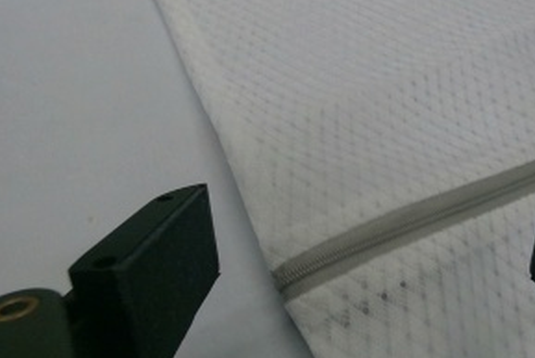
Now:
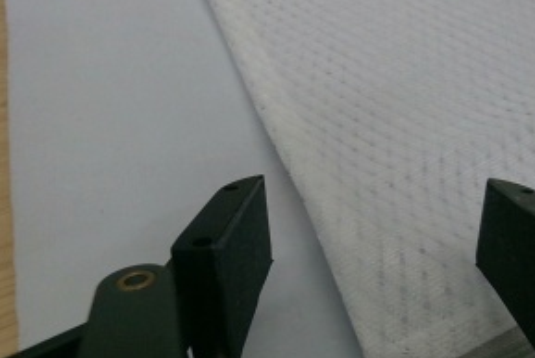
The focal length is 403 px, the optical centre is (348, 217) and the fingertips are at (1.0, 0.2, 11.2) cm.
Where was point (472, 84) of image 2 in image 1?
[371, 50]
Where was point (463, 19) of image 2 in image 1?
[370, 0]
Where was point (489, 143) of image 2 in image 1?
[378, 93]
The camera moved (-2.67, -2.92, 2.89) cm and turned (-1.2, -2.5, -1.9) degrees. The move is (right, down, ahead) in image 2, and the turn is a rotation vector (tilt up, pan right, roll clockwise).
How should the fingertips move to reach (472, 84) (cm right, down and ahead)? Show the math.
In image 1: (371, 50)
Lens distortion: small
Without the rotation = (371, 50) rotated by (1.2, 2.5, 1.9) degrees = (395, 41)
Parallax in x = 395 - 472 = -77 px
Pixels from centre = 395 - 348 = 47 px
Depth = (focal length · move right - pixels from centre · move ahead) / parallax = (403 · (-2.67) - 47 · 2.89) / (-77) = (-1076.01 - 135.83) / (-77) = -1211.84 / (-77) = 15.7 cm
Right of the camera = (x - centre x) · depth / focal length = (472 - 348) · 15.7 / 403 = 4.8 cm
Down from the camera = (y - centre y) · depth / focal length = (84 - 217) · 15.7 / 403 = -5.2 cm
From the fingertips = (right, down, depth) - fingertips = (4.8, -5.2, 15.7) - (1.0, 0.2, 11.2) = (3.8, -5.4, 4.5) cm
Between the fingers? no
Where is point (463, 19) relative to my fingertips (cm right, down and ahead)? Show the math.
In image 1: (370, 0)
Lens distortion: small
Without the rotation = (370, 0) rotated by (1.2, 2.5, 1.9) degrees = (395, -11)
Parallax in x = 395 - 463 = -68 px
Pixels from centre = 395 - 348 = 47 px
Depth = (focal length · move right - pixels from centre · move ahead) / parallax = (403 · (-2.67) - 47 · 2.89) / (-68) = (-1076.01 - 135.83) / (-68) = -1211.84 / (-68) = 17.8 cm
Right of the camera = (x - centre x) · depth / focal length = (463 - 348) · 17.8 / 403 = 5.1 cm
Down from the camera = (y - centre y) · depth / focal length = (19 - 217) · 17.8 / 403 = -8.7 cm
From the fingertips = (right, down, depth) - fingertips = (5.1, -8.7, 17.8) - (1.0, 0.2, 11.2) = (4.1, -8.9, 6.6) cm
Between the fingers? no
